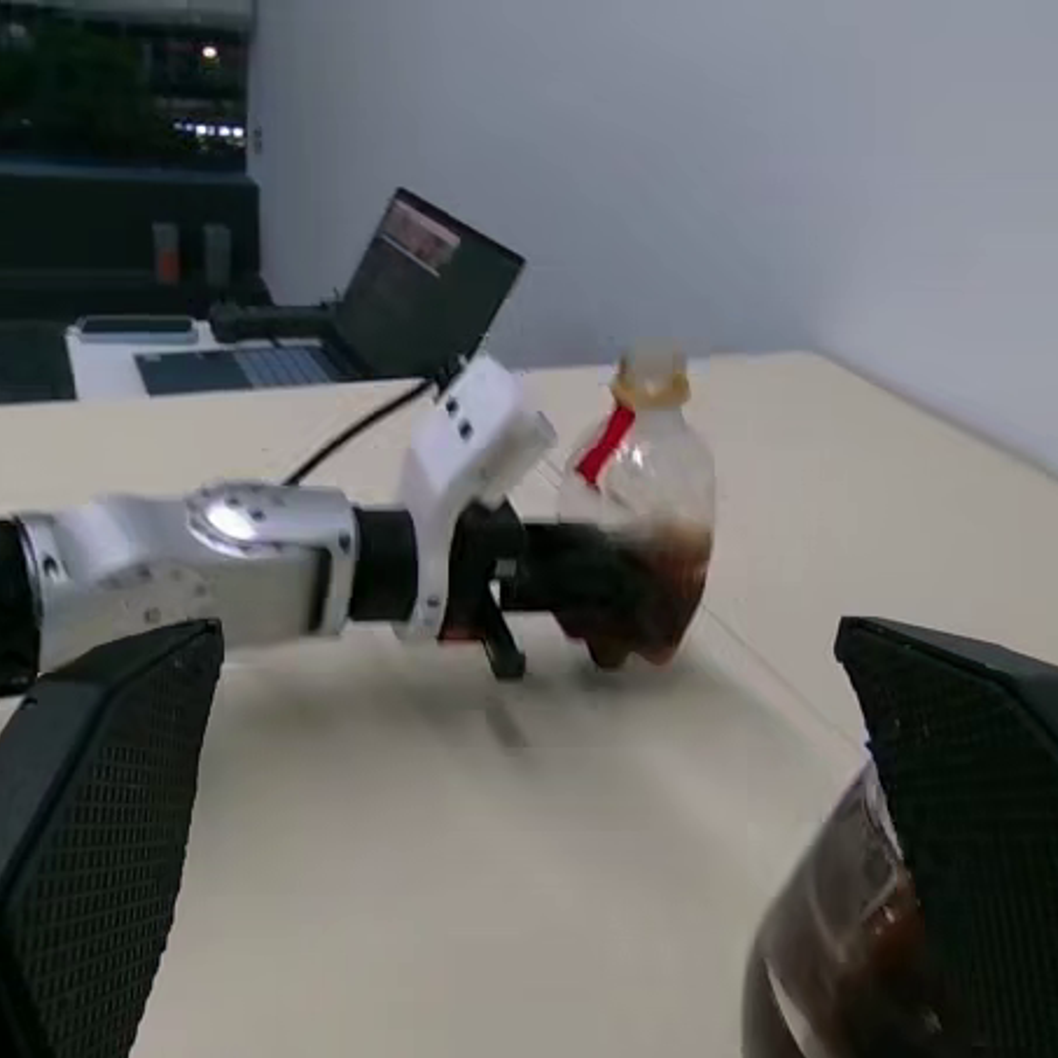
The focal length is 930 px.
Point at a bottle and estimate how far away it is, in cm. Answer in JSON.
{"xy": [638, 479], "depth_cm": 40.6}
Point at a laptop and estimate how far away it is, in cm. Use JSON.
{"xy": [430, 286], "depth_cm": 96.0}
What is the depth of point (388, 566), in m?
0.372
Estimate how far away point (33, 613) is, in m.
0.309
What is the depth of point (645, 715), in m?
0.425
